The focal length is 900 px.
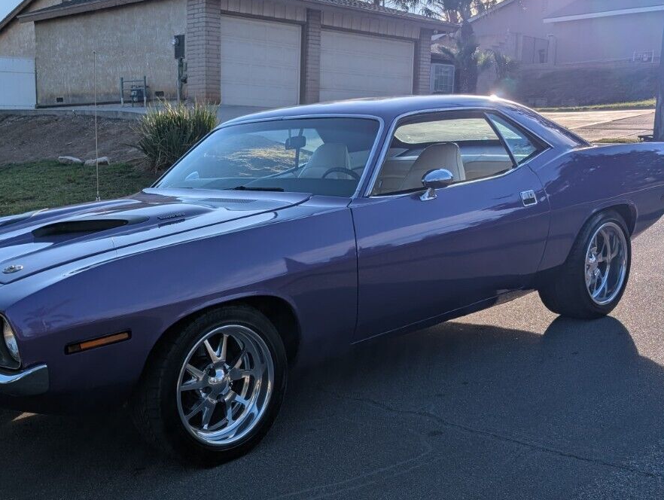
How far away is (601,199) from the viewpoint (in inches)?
236

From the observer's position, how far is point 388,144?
15.7 feet

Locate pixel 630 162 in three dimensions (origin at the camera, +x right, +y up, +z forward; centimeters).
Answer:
(197, 57, 633)

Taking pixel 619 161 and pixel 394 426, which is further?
pixel 619 161

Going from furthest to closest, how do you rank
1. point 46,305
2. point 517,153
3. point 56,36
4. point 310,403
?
point 56,36, point 517,153, point 310,403, point 46,305

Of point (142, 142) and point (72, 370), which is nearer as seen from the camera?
point (72, 370)

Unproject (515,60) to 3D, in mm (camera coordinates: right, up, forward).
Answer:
(9635, 10018, 50368)

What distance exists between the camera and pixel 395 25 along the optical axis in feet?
87.4

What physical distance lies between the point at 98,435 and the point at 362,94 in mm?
22003

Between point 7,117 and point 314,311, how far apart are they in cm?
1810

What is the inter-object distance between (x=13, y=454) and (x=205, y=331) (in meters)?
1.16

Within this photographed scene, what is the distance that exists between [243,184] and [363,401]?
1.34 m

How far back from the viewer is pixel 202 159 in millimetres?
5379

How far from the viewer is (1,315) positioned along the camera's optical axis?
3182 millimetres

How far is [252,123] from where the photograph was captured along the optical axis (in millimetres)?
5409

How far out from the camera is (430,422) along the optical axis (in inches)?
173

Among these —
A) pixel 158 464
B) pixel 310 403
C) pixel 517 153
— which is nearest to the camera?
pixel 158 464

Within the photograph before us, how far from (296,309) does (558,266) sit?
7.72 ft

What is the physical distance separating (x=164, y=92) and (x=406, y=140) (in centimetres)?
1788

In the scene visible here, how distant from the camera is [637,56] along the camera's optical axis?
51133 mm

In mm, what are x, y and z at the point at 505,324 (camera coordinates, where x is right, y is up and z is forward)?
(1166, -515, 6265)

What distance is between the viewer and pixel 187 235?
3.83 meters

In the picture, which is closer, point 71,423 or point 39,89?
point 71,423
